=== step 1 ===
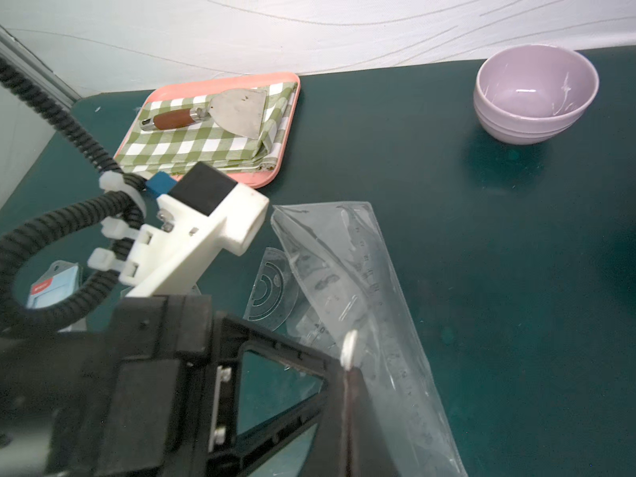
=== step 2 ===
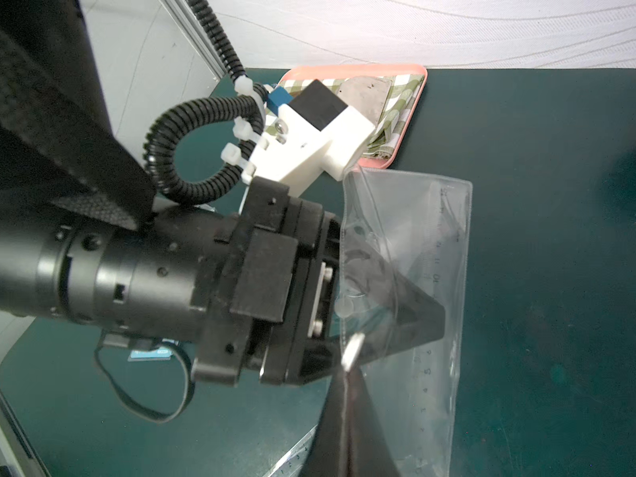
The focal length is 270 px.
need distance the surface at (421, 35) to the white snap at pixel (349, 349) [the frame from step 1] 19.0 in
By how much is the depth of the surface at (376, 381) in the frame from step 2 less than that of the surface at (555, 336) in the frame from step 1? 4.9 in
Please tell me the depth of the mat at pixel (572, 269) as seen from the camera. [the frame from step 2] 9.6 in
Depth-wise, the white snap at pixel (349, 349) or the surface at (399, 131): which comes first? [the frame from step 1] The white snap at pixel (349, 349)
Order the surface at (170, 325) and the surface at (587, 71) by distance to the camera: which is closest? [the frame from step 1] The surface at (170, 325)
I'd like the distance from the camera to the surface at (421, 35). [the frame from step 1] 15.8 in
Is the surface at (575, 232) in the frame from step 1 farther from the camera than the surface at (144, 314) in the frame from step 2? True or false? True
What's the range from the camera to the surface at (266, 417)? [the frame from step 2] 11.7 in
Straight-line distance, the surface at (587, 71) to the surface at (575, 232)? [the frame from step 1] 6.7 in
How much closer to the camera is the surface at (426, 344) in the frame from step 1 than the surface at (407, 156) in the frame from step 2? 5.1 in
